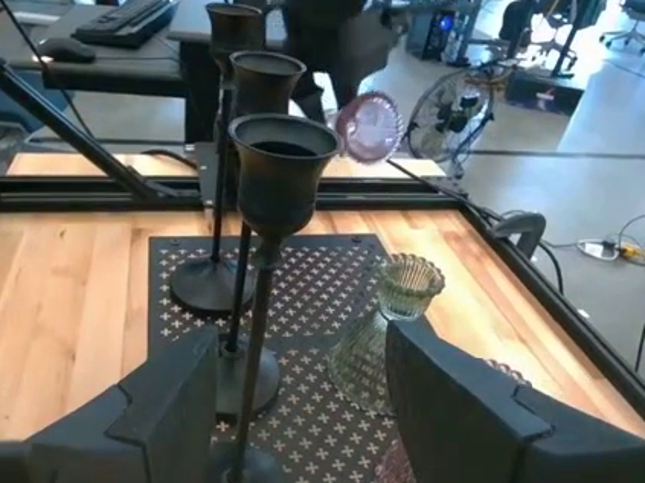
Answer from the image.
Q: How far should you strafe to line up with the held pinkish holder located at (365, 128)? No need to be exact.
A: Estimate: 9 cm to the right.
Q: Along the direction of approach, how far does the held pinkish holder lie ahead of the tips? No need to be exact.
A: About 41 cm.
